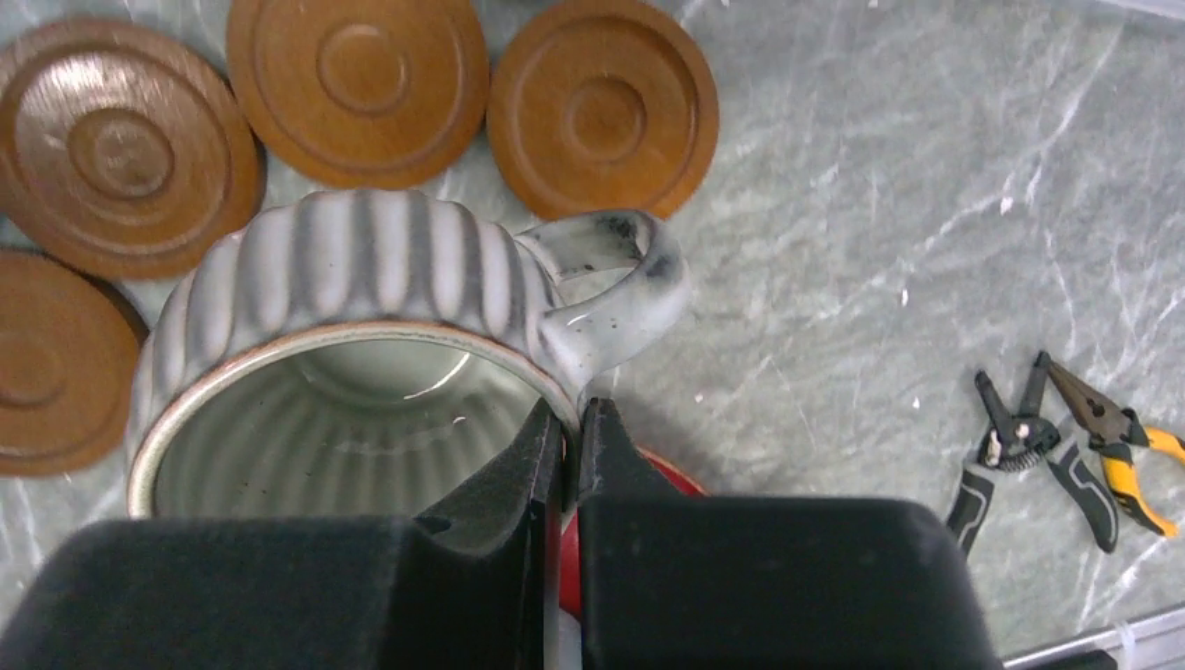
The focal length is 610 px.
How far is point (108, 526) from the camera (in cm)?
3.3
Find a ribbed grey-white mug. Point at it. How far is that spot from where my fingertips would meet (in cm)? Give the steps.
Where the fingertips would meet: pixel (580, 408), depth ~ 14.9 cm
Ribbed grey-white mug: pixel (368, 334), depth ~ 10.4 cm
Forward = object depth - fingertip depth = 10.4 - 14.9 = -4.5 cm
Right of the fingertips ~ -3.5 cm
Down from the fingertips ~ -1.8 cm
Total distance = sqrt(forward**2 + right**2 + down**2) = sqrt((-4.5)**2 + (-3.5)**2 + (-1.8)**2) = 6.0 cm
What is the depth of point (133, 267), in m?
0.270
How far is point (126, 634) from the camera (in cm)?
3.0
